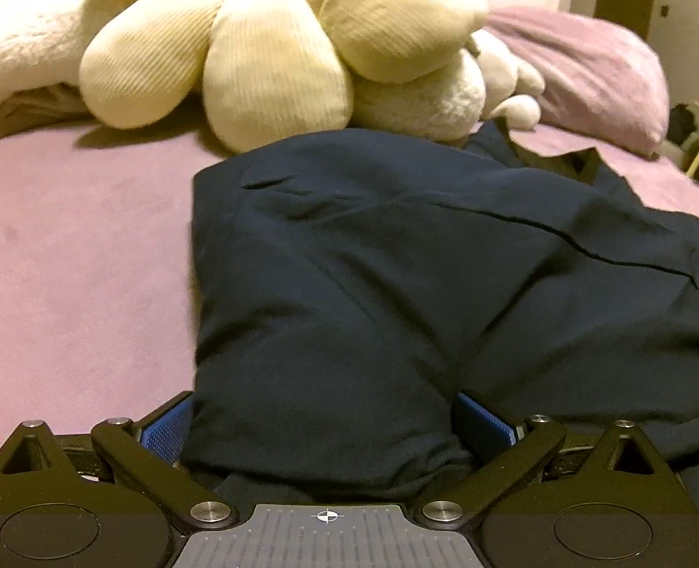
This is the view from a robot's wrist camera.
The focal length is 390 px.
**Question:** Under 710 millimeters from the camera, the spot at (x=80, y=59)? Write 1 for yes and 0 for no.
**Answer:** 1

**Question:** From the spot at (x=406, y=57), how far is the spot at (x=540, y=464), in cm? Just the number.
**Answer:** 34.0

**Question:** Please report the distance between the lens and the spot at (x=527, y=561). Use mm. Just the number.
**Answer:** 44

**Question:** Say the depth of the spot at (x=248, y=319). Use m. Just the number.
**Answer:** 0.141

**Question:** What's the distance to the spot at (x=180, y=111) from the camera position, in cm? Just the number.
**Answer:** 43.1

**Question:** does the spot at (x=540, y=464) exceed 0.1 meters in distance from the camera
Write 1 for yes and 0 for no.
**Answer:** 0

